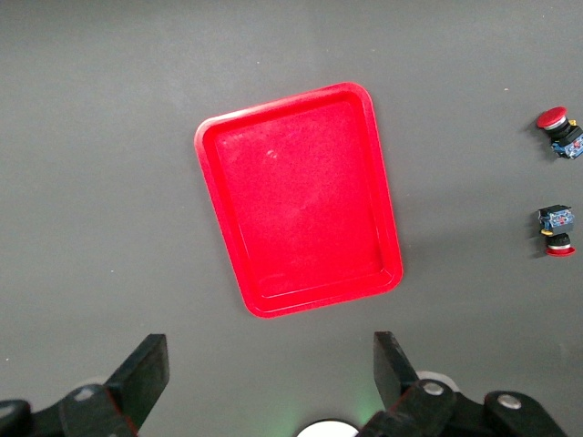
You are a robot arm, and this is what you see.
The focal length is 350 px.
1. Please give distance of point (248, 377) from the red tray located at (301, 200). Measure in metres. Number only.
0.348
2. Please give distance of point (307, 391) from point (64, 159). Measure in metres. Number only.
0.579
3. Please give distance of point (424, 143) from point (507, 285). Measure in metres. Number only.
0.292
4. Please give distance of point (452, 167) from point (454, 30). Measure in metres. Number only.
0.197
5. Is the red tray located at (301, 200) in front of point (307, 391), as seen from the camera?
Yep
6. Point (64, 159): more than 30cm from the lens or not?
Yep
